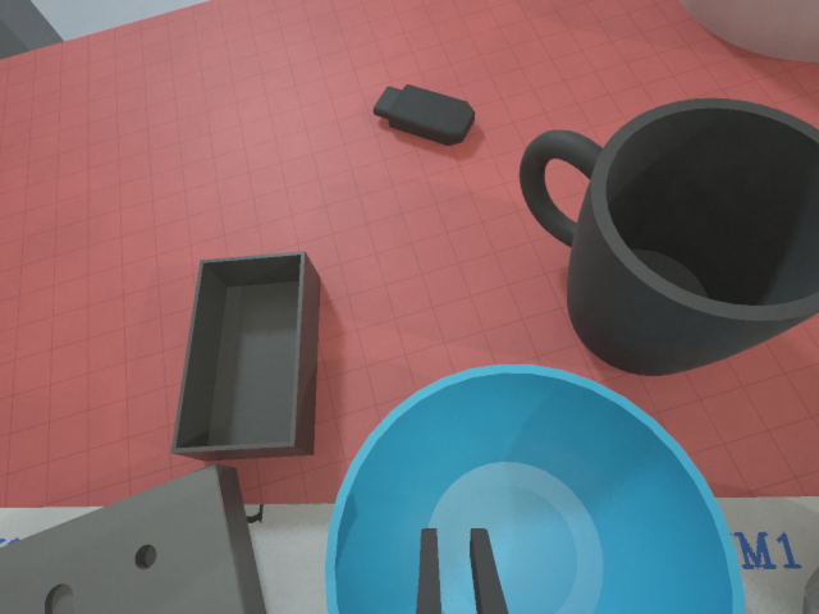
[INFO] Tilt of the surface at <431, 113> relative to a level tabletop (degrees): 0 degrees
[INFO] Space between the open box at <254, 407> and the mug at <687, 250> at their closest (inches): 3.7 inches
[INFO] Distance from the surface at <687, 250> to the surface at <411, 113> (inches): 5.7 inches
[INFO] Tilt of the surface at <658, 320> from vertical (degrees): 2 degrees
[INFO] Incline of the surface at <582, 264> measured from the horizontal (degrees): 87 degrees
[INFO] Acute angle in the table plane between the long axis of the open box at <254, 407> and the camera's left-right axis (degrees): 88 degrees
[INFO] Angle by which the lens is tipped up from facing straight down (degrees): 24 degrees
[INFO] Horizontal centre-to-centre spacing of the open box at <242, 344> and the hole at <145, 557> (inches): 3.1 inches
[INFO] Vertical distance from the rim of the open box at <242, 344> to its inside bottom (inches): 0.9 inches
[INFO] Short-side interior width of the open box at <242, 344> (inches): 1.7 inches
